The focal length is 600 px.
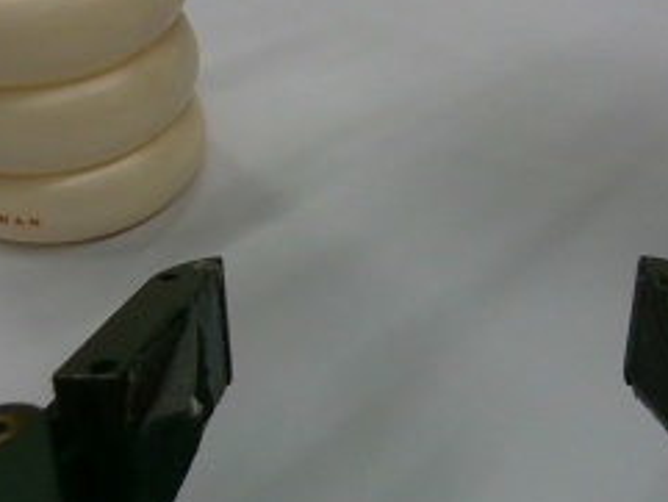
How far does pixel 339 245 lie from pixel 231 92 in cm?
11.3

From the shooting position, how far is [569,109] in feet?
1.043

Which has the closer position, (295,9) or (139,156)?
(139,156)

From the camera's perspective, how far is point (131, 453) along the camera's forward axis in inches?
2.74

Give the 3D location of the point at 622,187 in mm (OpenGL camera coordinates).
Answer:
(137, 30, -275)

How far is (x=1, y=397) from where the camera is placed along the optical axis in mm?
181

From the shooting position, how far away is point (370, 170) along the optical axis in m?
0.268

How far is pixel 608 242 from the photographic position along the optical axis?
24.8 centimetres

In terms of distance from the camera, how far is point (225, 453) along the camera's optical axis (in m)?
0.174

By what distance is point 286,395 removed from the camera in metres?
0.188

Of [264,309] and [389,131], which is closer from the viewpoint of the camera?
[264,309]

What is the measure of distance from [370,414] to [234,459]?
4.2 centimetres

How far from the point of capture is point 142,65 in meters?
0.192

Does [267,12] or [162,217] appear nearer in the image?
[162,217]

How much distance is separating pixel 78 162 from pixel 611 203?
218 millimetres

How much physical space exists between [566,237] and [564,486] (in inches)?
4.37

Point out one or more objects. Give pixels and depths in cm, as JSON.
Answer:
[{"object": "cup", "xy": [31, 70], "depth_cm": 17.0}]

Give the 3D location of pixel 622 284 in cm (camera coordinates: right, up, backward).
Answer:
(11.6, -1.3, -23.2)
